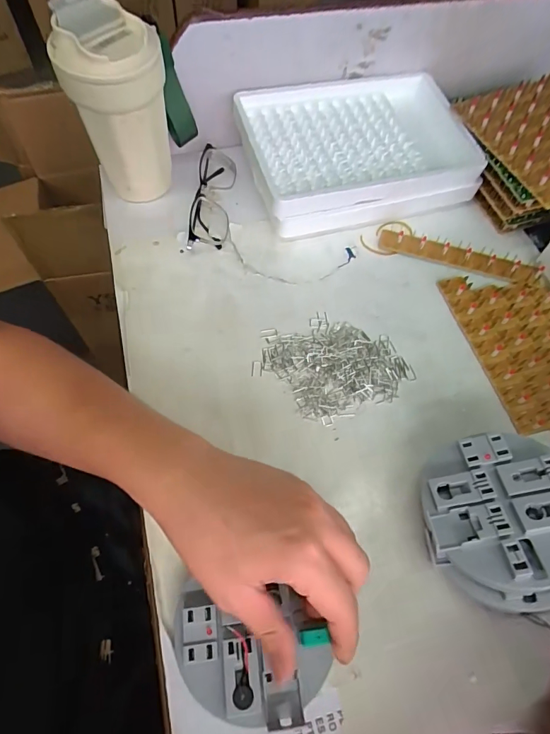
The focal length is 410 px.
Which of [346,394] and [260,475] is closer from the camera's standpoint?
[260,475]

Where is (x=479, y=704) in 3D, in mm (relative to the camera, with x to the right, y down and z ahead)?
(130, 215, 263)

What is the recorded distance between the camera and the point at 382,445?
340 mm

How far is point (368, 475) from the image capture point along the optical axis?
32.8 centimetres

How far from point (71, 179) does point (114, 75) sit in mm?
644

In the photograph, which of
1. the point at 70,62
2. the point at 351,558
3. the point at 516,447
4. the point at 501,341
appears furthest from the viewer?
the point at 501,341

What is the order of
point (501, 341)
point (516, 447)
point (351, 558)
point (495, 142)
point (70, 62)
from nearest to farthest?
point (351, 558)
point (516, 447)
point (70, 62)
point (501, 341)
point (495, 142)

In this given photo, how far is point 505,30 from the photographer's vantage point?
0.484 m

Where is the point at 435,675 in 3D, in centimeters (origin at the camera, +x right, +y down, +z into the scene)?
(10.4, 20.1, 26.9)

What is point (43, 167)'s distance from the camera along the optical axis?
85.1 centimetres

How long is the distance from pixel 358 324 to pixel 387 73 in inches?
12.69

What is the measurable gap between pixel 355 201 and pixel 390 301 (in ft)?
0.357

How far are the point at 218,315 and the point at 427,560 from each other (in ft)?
0.872

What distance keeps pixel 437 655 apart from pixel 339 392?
19.7 centimetres

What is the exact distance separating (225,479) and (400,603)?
158mm

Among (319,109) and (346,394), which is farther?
(319,109)

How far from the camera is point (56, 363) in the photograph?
30.0 cm

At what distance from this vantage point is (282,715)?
247mm

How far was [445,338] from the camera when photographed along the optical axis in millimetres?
393

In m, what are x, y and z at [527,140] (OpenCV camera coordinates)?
(0.265, -0.237, 0.433)

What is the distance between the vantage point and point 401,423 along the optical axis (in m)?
0.352

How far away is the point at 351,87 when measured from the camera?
47.8cm

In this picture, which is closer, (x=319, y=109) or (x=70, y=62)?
(x=70, y=62)
